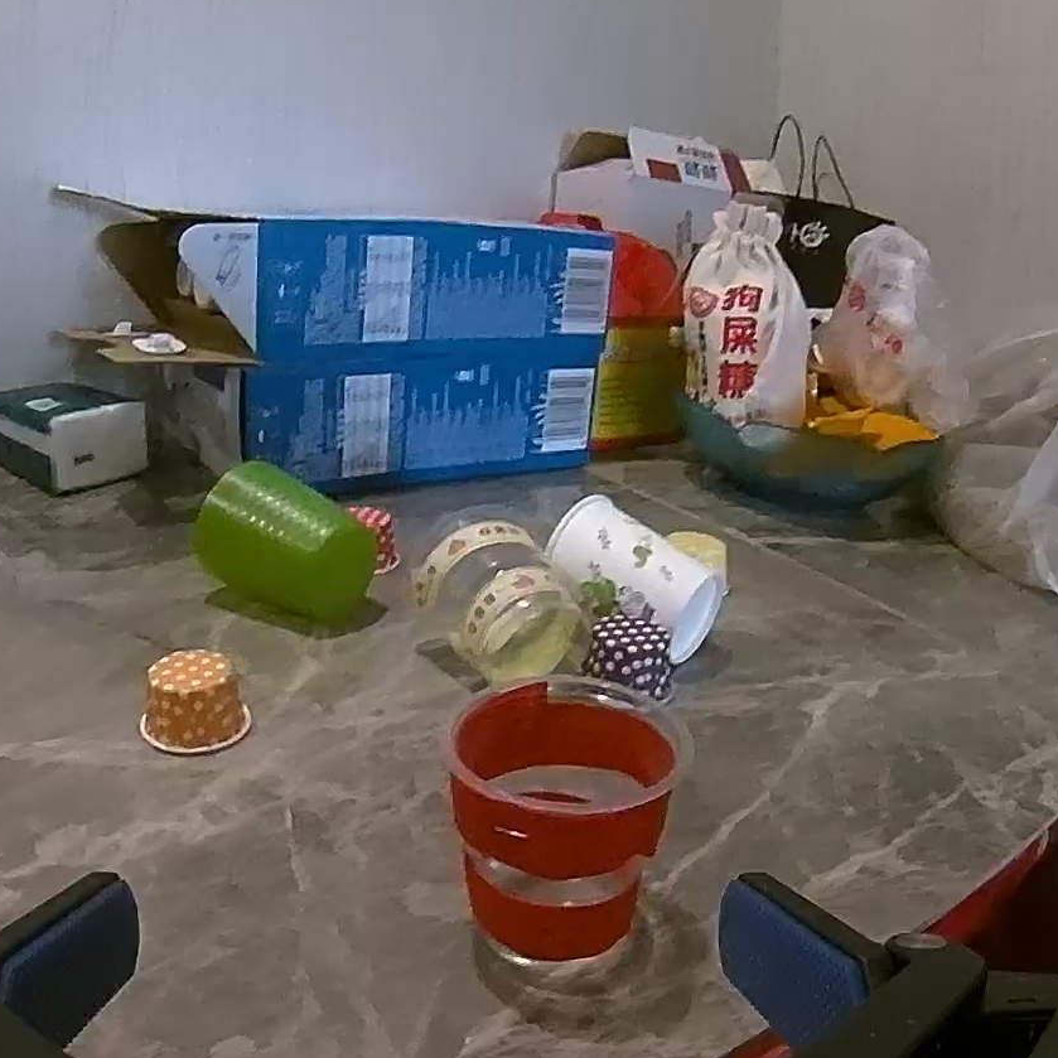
the green plastic cup at (269, 539) real width = 0.063 m
longest side of the green plastic cup at (269, 539) = 0.099 m
3D dist the white paper cup at (598, 544) to the teal bowl at (779, 464) = 0.296 m
